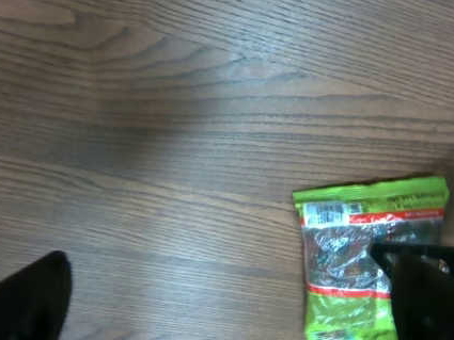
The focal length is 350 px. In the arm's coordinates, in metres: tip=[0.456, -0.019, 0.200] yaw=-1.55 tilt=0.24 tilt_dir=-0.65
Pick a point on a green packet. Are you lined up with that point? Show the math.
Green packet: pixel (354, 215)
Spot straight below the gripper: (188, 123)
Offset right in the image ≈ 0.152 m
Offset up in the image ≈ -0.089 m
Image right, in the arm's axes = (cos(yaw), sin(yaw)) = (cos(-1.55), sin(-1.55)) = (0.021, -1.000)
Image up, in the arm's axes = (-sin(yaw), cos(yaw)) = (1.000, 0.021)
Move = offset right * image right + offset up * image up = 0.152 * (0.021, -1.000) + (-0.089) * (1.000, 0.021) = (-0.086, -0.154) m
New position = tip + move = (0.456, -0.019) + (-0.086, -0.154) = (0.370, -0.173) m
Distance to move = sqrt((-0.086)^2 + (-0.154)^2) = 0.176 m
Lined up (within 0.02 m)? 0.176 >= 0.02, so no
